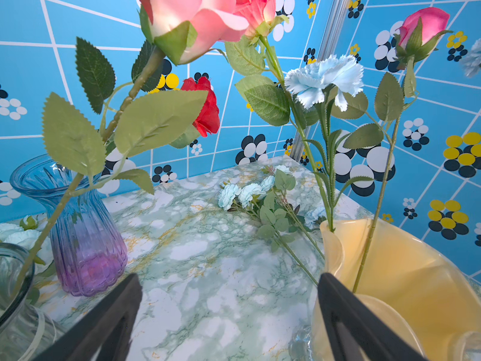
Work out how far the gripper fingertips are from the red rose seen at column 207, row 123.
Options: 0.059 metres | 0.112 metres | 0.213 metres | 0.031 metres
0.213 metres
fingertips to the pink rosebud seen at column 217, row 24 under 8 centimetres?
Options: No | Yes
No
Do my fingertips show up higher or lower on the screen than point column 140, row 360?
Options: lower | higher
higher
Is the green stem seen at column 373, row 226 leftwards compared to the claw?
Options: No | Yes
No
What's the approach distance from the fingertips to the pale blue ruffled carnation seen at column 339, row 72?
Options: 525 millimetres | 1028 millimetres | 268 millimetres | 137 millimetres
137 millimetres
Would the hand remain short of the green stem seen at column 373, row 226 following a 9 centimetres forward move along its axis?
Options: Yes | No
Yes
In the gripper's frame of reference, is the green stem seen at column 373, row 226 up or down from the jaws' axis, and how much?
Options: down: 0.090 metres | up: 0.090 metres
down: 0.090 metres
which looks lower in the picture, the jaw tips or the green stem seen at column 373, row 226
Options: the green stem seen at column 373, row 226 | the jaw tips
the jaw tips
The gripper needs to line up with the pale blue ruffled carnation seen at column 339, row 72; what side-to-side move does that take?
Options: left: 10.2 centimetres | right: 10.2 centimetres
right: 10.2 centimetres
